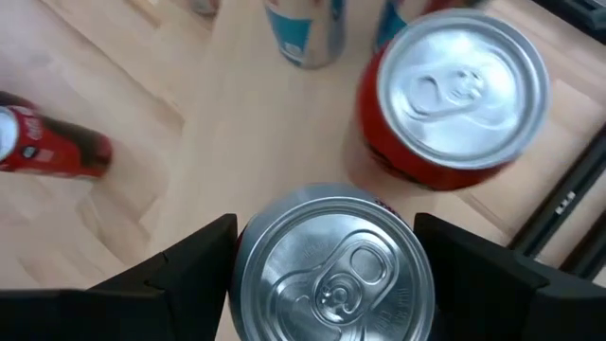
**Question:** Straight-line distance, the red can located at x=459, y=90 to the silver can located at x=331, y=270?
**Answer:** The straight-line distance between the red can located at x=459, y=90 and the silver can located at x=331, y=270 is 2.8 inches.

**Question:** How wide do my fingers need to spread to hold the red can located at x=459, y=90?
**Answer:** The red can located at x=459, y=90 is approximately 2.1 inches in width.

